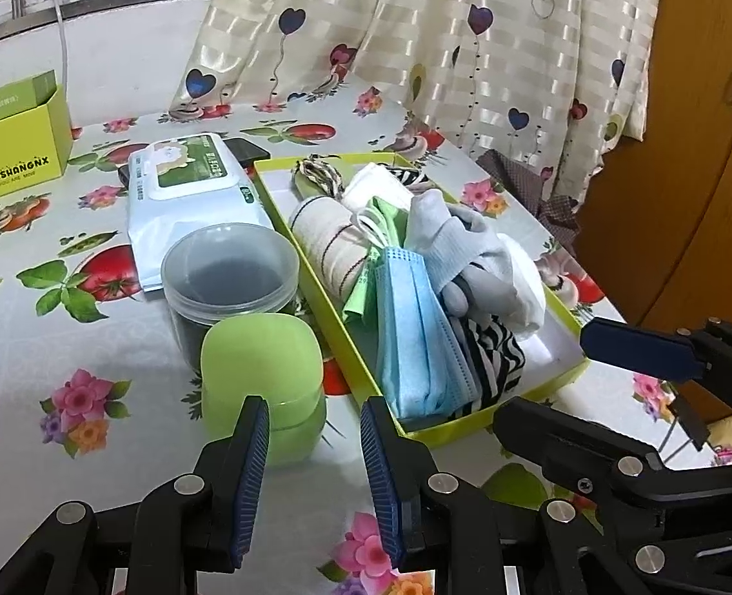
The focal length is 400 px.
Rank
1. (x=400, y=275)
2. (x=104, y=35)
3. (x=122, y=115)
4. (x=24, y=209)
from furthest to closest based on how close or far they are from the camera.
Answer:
(x=122, y=115) > (x=104, y=35) > (x=24, y=209) > (x=400, y=275)

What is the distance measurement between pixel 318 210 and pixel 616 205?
0.909 m

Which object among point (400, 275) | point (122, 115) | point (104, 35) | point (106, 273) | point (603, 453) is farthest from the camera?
point (122, 115)

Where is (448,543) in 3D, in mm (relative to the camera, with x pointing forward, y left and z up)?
(64, -17, -46)

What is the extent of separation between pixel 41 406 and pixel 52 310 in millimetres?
82

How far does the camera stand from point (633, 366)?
140mm

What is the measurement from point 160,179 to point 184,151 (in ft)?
0.137

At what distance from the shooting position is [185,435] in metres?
0.174

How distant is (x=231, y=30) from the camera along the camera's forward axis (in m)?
0.463

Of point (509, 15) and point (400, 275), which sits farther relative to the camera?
point (509, 15)

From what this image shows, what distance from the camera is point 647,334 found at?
0.437 feet

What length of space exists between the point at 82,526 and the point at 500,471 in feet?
0.634

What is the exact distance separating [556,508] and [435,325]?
126mm

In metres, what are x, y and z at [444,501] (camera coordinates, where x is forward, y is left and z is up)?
(0.074, -0.018, -0.042)

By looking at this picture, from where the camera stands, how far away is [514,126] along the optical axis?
0.770 m

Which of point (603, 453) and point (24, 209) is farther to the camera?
point (24, 209)

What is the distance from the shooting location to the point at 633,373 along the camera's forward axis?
26.2 cm

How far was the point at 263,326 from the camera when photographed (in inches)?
6.26

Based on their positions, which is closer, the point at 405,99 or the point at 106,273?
the point at 106,273

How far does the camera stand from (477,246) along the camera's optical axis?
0.661 feet

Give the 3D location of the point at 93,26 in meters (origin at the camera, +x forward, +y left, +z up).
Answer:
(0.375, 0.377, 0.407)

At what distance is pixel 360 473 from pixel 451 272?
11.1 cm

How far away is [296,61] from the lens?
1.770 ft
